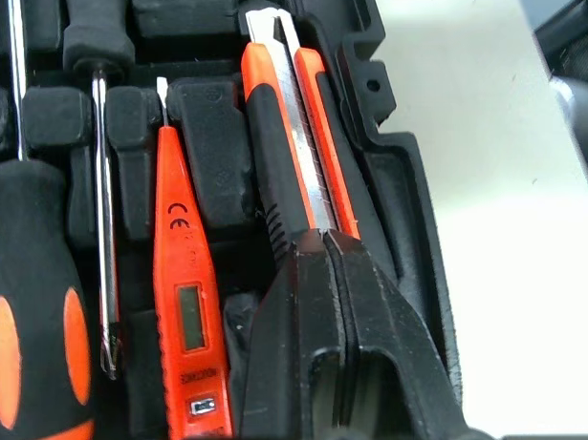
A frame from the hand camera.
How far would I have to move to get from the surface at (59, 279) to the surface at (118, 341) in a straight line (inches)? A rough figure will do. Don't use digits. One inch.
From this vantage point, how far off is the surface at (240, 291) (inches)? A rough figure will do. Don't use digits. Five inches.
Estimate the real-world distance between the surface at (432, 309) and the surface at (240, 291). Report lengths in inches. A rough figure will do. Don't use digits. Two inches.
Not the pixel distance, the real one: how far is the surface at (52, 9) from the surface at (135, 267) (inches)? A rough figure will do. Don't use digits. Four inches.
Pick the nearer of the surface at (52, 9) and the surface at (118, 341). The surface at (118, 341).
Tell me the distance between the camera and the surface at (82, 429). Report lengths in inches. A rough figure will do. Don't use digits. Four inches.
